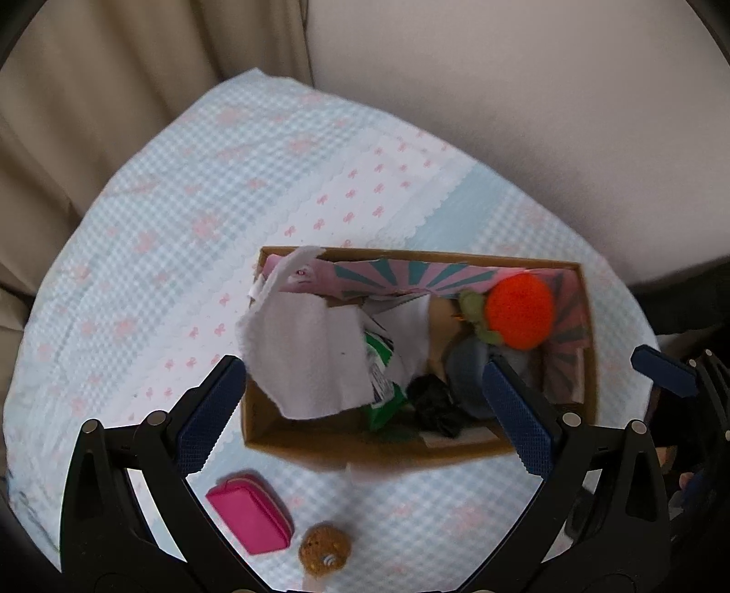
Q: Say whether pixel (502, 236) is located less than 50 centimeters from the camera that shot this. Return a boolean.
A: True
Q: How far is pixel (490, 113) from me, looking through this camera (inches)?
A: Around 16.5 inches.
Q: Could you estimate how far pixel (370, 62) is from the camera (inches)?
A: Around 18.8 inches.
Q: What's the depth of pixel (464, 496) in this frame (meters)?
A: Somewhere near 0.255 meters.
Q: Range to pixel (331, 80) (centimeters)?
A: About 59.2 centimeters from the camera.
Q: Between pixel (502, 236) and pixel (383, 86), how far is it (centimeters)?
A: Somewhere around 46.2 centimeters.
